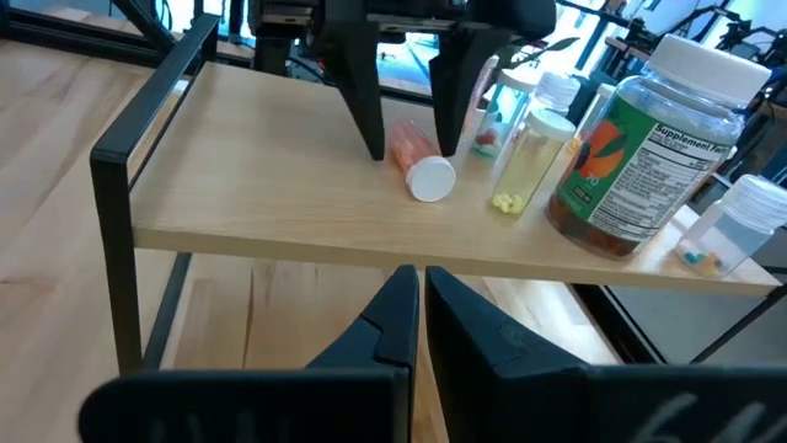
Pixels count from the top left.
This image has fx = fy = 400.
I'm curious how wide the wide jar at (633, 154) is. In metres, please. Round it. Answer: 0.06 metres
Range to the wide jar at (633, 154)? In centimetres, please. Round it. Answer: 20 centimetres
